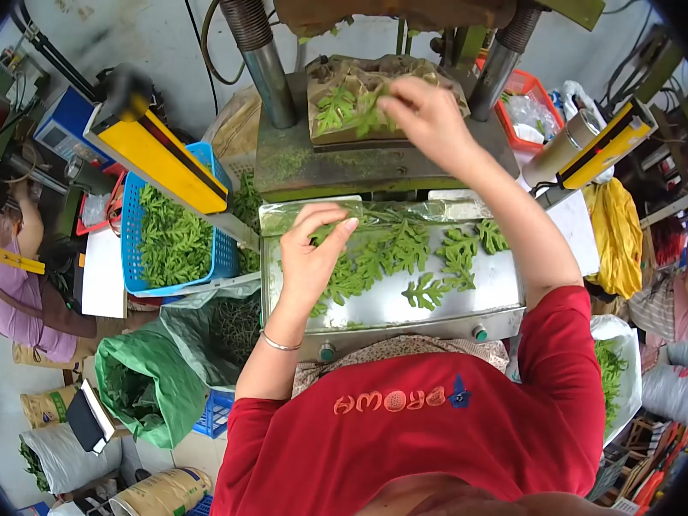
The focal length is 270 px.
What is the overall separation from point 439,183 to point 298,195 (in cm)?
24.0

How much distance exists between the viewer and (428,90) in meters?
0.197

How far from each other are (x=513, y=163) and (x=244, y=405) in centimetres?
59.1

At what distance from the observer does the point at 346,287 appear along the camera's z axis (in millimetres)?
454

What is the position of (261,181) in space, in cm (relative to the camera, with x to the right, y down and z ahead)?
(-13.4, -12.7, 40.7)

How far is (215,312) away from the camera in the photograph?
0.849 m

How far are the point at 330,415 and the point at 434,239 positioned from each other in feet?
1.207

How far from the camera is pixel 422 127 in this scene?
0.220 metres

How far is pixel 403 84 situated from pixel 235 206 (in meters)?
0.677

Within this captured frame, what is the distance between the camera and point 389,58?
377mm

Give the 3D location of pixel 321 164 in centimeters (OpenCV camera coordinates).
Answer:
(-3.5, -15.0, 40.7)

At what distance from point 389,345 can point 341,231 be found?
0.750 feet

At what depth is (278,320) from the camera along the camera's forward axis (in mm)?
292

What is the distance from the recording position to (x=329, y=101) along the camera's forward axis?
35.8 centimetres

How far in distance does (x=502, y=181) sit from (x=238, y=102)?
35.61 inches

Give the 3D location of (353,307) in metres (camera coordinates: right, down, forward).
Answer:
(0.034, 0.166, 0.874)

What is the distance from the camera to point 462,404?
216 mm

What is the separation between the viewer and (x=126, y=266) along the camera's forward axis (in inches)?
19.66
